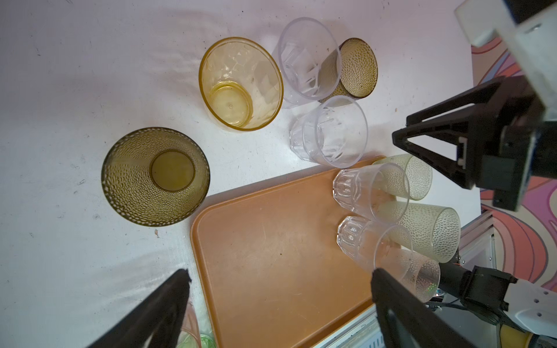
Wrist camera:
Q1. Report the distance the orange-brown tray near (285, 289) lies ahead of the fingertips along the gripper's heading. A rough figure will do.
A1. Around 14 cm to go.

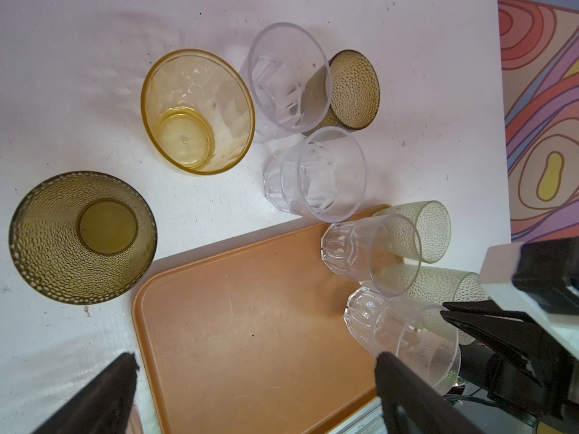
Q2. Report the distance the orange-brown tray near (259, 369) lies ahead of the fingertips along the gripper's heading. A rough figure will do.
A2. Around 14 cm to go.

